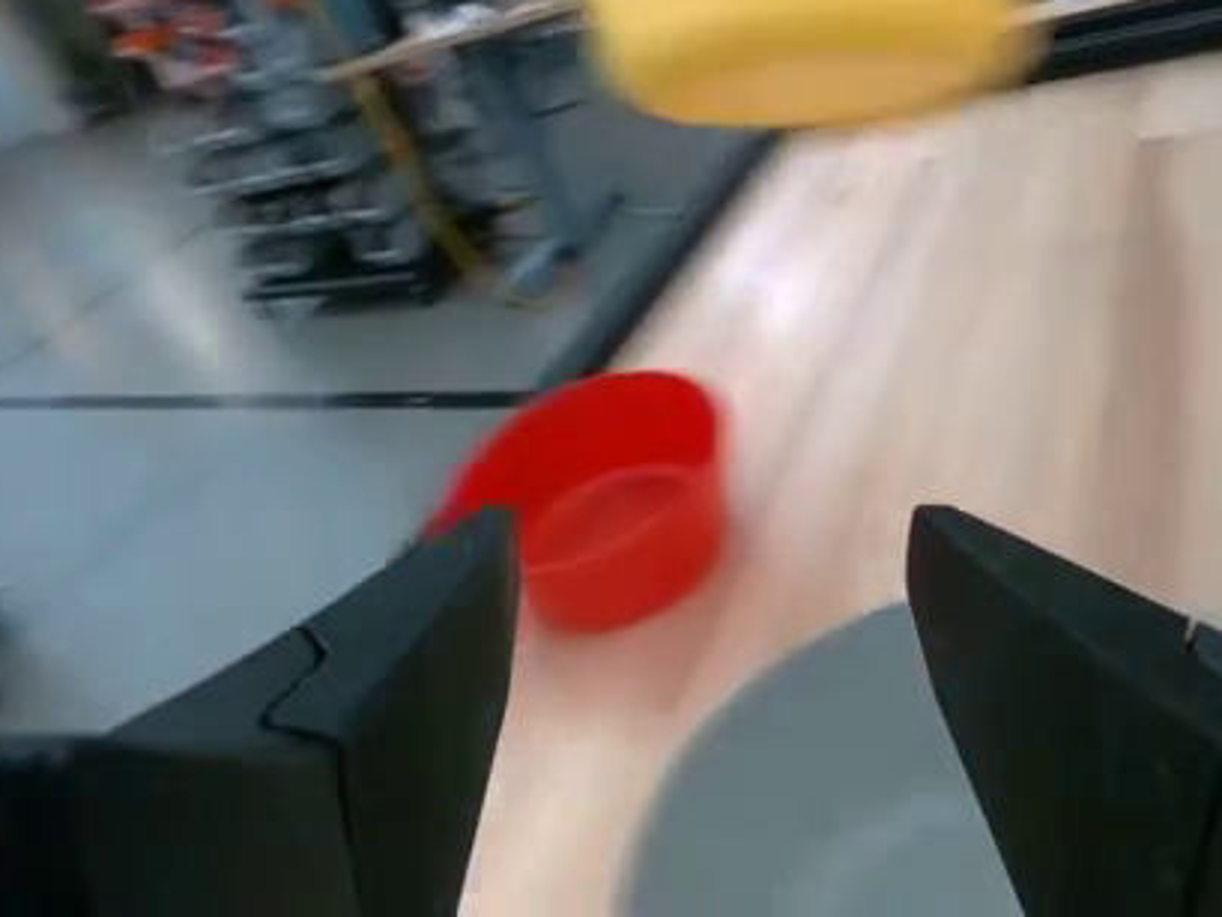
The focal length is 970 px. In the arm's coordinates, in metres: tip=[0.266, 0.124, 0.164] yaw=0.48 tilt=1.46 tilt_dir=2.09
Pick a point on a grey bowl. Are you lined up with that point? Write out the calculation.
Grey bowl: pixel (832, 799)
Going straight down, the gripper lands: below the image
Gap right in the image ≈ -0.008 m
Gap up in the image ≈ 0.083 m
Image right, in the arm's axes = (cos(yaw), sin(yaw)) = (cos(0.48), sin(0.48)) = (0.887, 0.462)
Image up, in the arm's axes = (-sin(yaw), cos(yaw)) = (-0.462, 0.887)
Move = gap right · image right + gap up · image up = -0.008 · (0.887, 0.462) + 0.083 · (-0.462, 0.887) = (-0.045, 0.070) m
Goal = tip + move = (0.266, 0.124) + (-0.045, 0.070) = (0.221, 0.194) m
Length of the move = √((-0.045)² + 0.070²) = 0.083 m
Lined up (within 0.02 m)? 0.083 ≥ 0.02, so no
